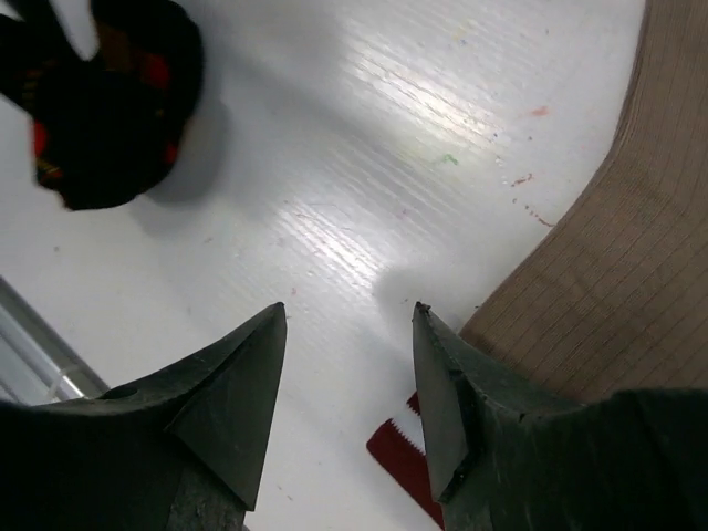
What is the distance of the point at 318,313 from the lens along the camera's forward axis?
0.673 feet

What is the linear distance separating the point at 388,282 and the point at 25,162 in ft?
0.796

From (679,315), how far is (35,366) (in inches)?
13.67

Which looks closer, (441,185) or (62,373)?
(441,185)

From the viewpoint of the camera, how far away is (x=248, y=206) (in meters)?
0.213

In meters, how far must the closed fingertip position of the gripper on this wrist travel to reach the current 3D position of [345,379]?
0.065

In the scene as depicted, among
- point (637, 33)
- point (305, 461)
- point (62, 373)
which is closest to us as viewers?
point (637, 33)

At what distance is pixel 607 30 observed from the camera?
0.156 m

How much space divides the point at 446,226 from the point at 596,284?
0.199 ft

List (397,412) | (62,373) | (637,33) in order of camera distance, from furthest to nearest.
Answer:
(62,373), (397,412), (637,33)

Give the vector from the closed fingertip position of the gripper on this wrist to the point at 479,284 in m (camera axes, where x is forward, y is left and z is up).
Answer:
(0.030, -0.053, 0.010)

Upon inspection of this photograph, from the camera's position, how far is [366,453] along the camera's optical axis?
0.202 m

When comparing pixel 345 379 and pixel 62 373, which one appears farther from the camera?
pixel 62 373

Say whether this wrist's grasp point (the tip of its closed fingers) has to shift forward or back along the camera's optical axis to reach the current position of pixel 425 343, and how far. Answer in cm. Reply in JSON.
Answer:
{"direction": "back", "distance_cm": 3.2}

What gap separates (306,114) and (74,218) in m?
0.162

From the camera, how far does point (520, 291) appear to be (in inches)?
6.66

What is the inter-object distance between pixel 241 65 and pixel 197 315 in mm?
128

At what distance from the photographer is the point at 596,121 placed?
6.28 inches

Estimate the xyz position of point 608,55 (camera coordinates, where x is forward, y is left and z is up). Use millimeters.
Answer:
(157, -90, 76)

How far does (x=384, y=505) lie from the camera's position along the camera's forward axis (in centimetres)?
20.1

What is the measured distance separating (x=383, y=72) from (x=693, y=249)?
0.442ft

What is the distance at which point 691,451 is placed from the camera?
3.1 cm

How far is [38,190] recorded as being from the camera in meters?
0.264

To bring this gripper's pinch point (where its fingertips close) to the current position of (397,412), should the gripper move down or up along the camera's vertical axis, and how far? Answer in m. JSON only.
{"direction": "down", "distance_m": 0.048}

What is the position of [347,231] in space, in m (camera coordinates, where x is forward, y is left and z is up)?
(0.197, 0.007, 0.014)

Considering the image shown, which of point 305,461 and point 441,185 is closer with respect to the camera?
point 441,185

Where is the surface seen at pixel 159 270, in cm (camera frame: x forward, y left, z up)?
(23.6, 11.1, -0.4)
